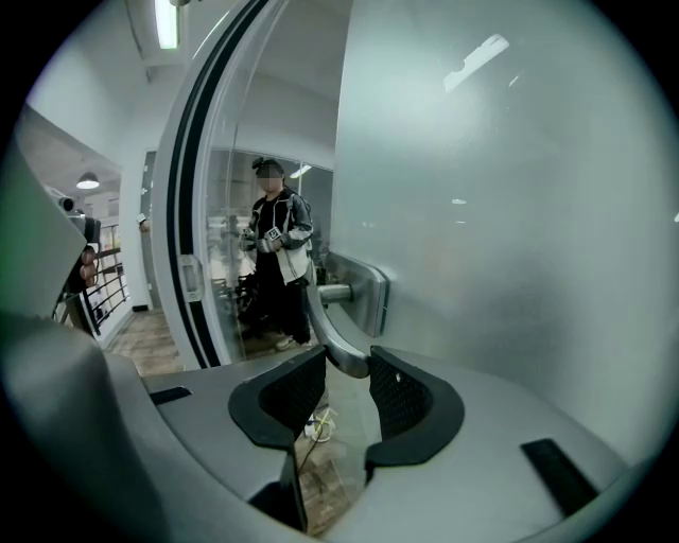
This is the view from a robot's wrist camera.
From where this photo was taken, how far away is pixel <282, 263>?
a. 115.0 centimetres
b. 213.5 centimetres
a. 115.0 centimetres
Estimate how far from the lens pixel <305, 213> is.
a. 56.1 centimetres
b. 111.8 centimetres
b. 111.8 centimetres
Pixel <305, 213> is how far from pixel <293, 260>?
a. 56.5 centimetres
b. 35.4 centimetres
b. 35.4 centimetres
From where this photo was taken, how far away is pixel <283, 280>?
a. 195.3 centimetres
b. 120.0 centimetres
b. 120.0 centimetres
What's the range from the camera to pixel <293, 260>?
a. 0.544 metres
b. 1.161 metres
b. 1.161 metres
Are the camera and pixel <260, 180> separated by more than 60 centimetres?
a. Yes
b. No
a. Yes
